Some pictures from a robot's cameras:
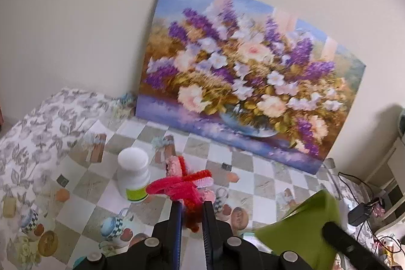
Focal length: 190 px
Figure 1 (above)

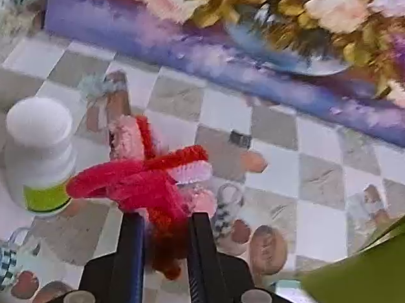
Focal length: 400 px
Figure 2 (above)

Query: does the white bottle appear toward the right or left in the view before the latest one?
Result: left
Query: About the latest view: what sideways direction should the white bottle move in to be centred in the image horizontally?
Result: right
